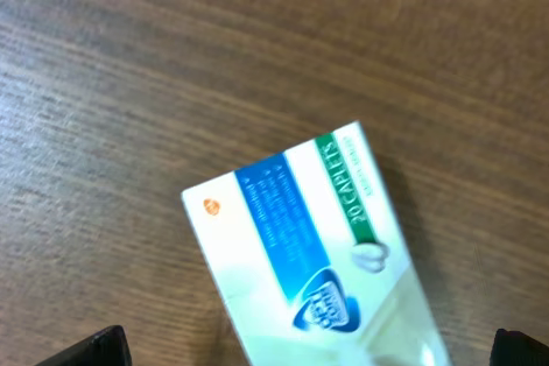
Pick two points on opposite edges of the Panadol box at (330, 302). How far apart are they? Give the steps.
Physical size ≈ 4.9 cm
Endpoints: (241, 338), (413, 269)
Size in pixels = √((413 − 241)² + (338 − 269)²) = 185 px
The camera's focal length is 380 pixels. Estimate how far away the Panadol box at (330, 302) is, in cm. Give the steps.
Depth = focal length × physical size ÷ size in pixels = 380 × 4.9 ÷ 185 = 10.1 cm
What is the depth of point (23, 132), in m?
0.12
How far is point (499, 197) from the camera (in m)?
0.13
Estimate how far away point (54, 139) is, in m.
0.12
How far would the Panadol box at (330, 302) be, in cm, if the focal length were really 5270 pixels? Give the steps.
Depth = focal length × physical size ÷ size in pixels = 5270 × 4.9 ÷ 185 = 139.6 cm
